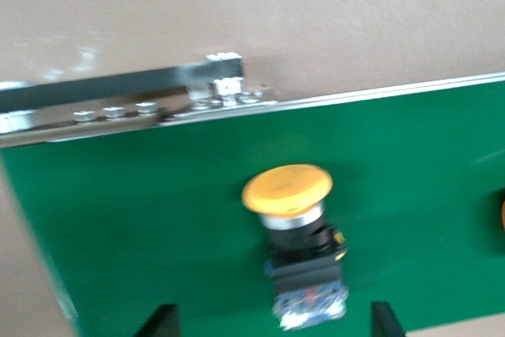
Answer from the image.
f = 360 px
the yellow button at column 293, row 230 lateral offset from the gripper axis: right 8 millimeters
the yellow button at column 293, row 230 height off gripper centerline, wrist view: up 36 millimeters
gripper approach distance the yellow button at column 293, row 230: 15 millimeters
